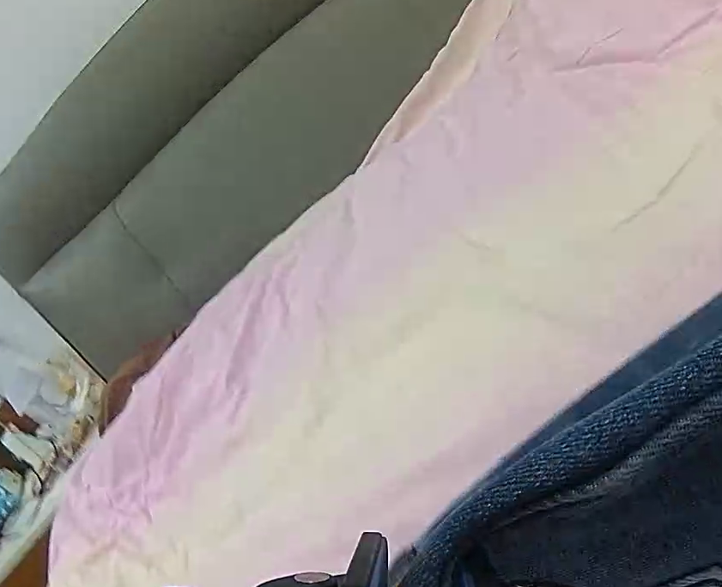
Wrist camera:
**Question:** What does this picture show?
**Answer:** A tilted view of a bed with a pastel striped sheet and a padded headboard, with dark blue denim in the lower right corner and a cluttered surface at the left edge.

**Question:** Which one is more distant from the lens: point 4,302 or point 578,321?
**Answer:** point 4,302

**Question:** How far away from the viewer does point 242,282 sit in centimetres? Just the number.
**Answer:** 91.1

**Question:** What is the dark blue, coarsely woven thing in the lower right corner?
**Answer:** Denim fabric, perhaps jeans

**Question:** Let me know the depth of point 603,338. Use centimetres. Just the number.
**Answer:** 43.7

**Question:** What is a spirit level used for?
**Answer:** It is used to check whether a surface is perfectly horizontal or vertical.

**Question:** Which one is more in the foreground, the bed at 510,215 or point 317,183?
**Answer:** bed at 510,215

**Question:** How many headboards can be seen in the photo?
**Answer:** There is one headboard.

